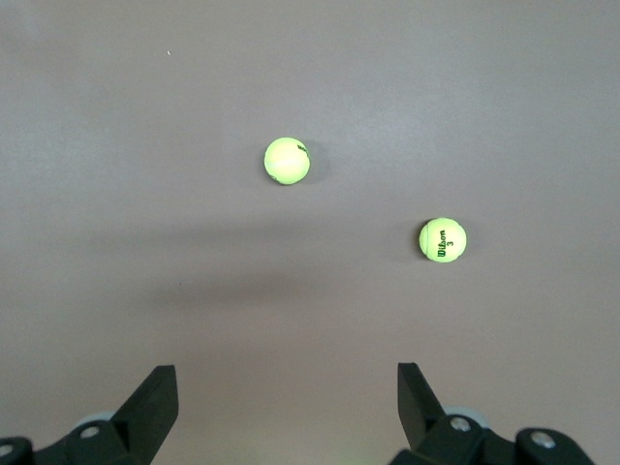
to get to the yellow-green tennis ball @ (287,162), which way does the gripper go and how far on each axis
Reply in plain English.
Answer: The TCP reaches the yellow-green tennis ball @ (287,162) after a tool-frame translation of 2.1 centimeters left, 11.8 centimeters up and 38.5 centimeters forward.
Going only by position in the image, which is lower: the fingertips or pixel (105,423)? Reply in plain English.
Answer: In the image, pixel (105,423) appears lower than the fingertips.
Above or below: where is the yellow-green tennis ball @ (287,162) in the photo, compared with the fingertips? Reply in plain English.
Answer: In the photo, the yellow-green tennis ball @ (287,162) is above the fingertips.
